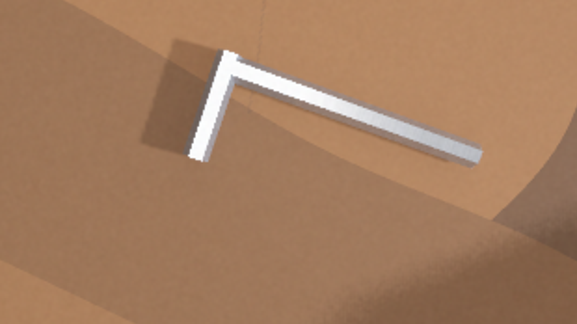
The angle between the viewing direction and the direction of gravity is 7°.
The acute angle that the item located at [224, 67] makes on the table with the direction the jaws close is 19°.
